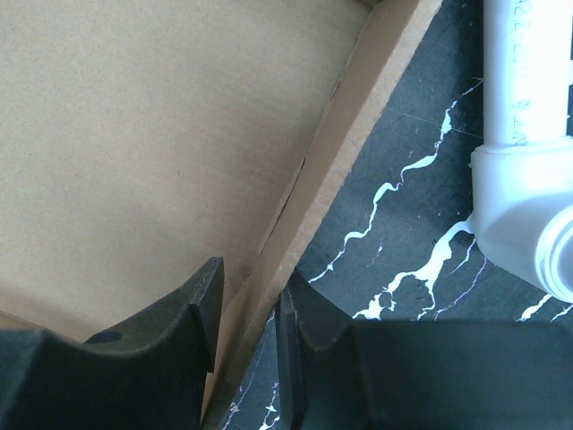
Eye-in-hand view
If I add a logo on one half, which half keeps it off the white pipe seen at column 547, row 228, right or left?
Left.
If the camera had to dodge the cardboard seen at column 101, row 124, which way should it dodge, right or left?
Right.
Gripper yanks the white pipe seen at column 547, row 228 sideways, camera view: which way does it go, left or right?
Left.
